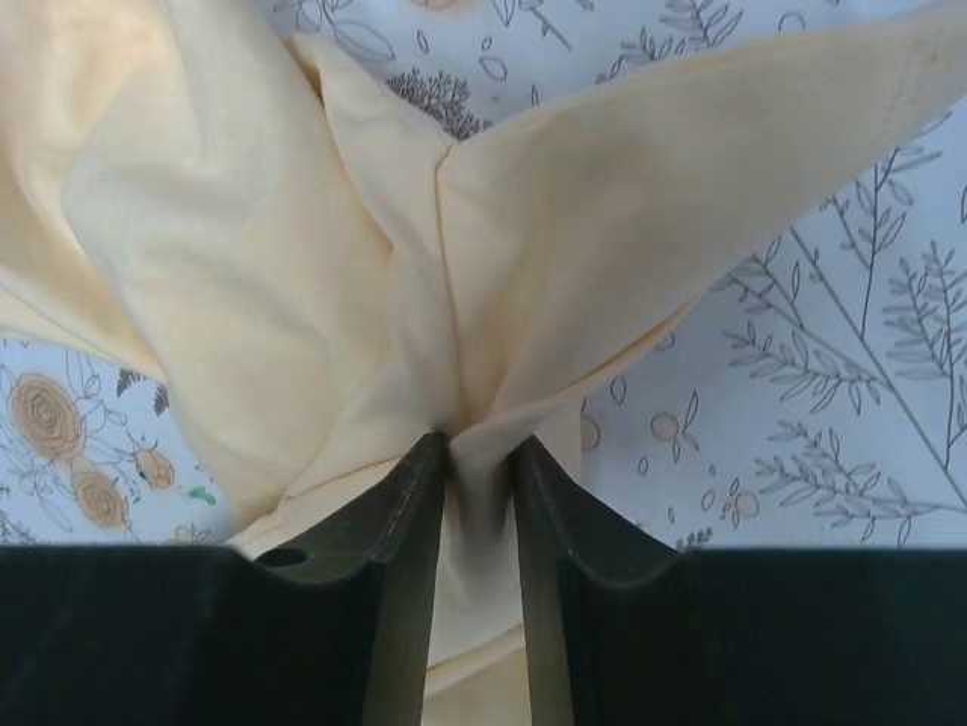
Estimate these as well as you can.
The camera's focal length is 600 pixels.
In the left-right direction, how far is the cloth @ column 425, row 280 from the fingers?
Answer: Maybe 1.2 cm left.
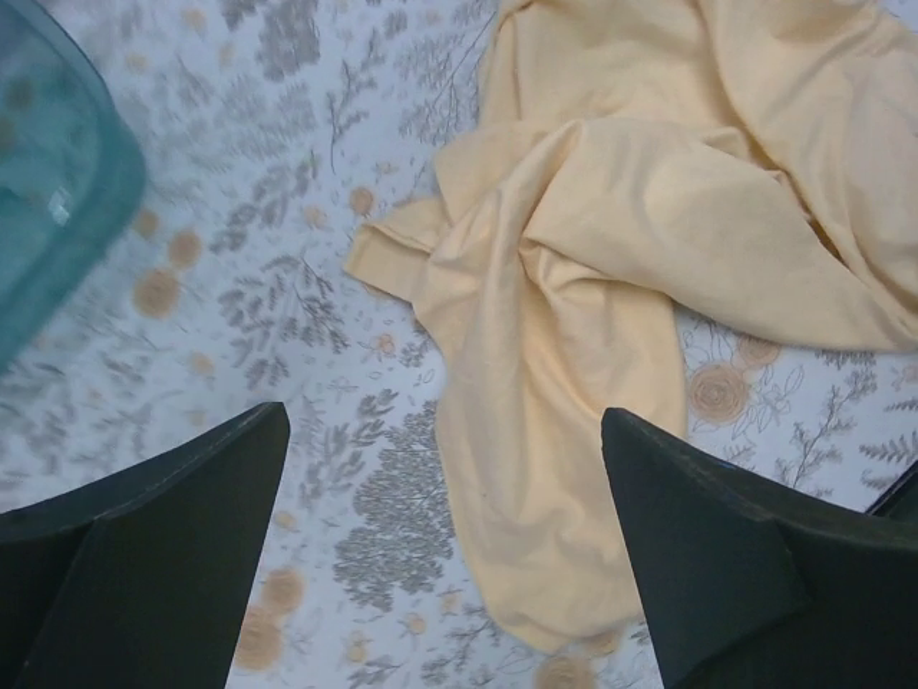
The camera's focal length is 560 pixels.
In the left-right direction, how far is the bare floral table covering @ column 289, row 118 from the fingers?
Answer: Maybe 12.0 cm left.
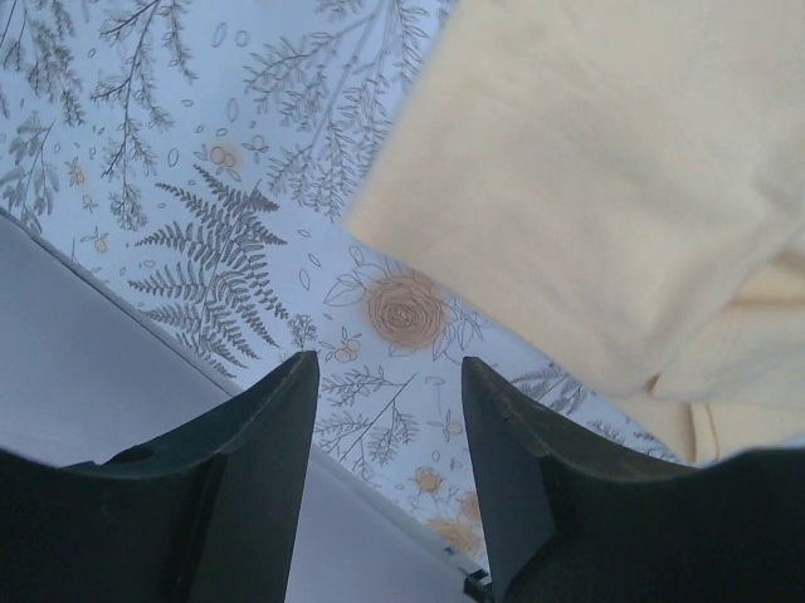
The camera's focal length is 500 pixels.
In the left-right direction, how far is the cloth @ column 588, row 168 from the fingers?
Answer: Maybe 8.2 cm right.
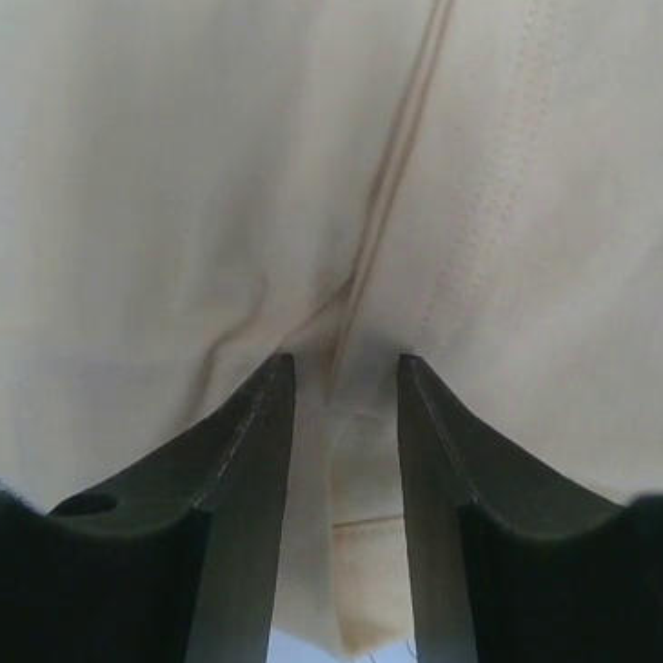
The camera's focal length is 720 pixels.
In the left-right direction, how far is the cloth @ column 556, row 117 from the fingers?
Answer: Maybe 4.3 cm right.
